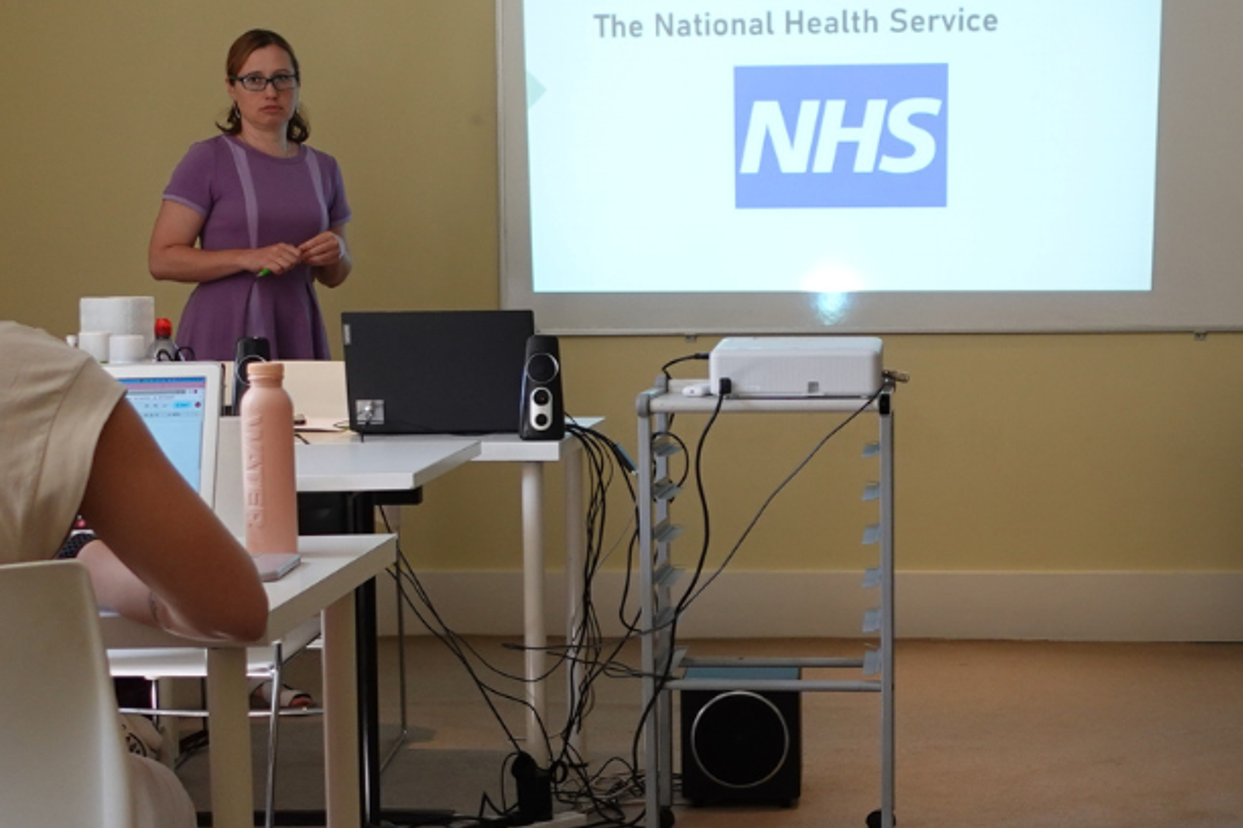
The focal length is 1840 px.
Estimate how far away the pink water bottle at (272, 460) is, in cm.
218.9
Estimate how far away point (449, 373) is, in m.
3.75
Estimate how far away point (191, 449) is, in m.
2.40
